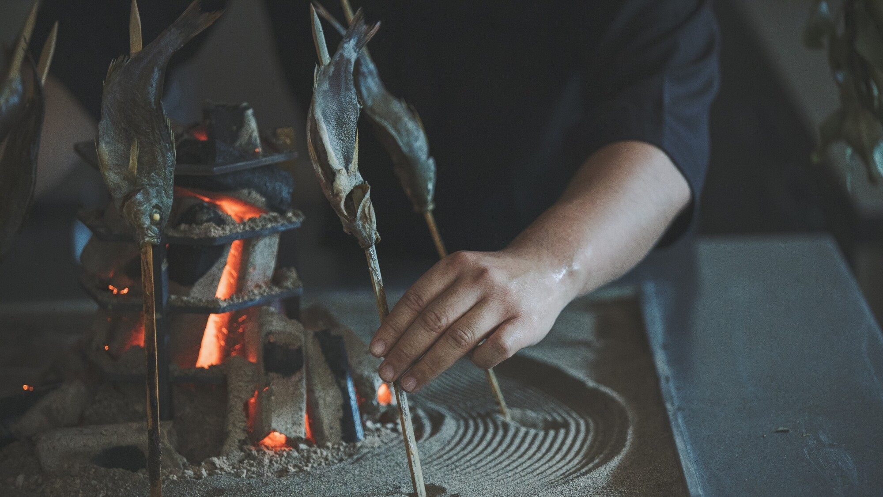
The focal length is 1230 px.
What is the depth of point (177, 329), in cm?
107.8
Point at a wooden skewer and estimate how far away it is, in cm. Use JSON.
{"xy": [146, 304], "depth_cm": 91.9}
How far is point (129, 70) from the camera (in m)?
0.905
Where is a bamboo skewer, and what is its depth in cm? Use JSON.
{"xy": [371, 267], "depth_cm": 95.6}
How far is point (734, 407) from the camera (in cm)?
110.0
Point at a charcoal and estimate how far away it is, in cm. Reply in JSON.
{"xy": [280, 377], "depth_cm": 104.9}
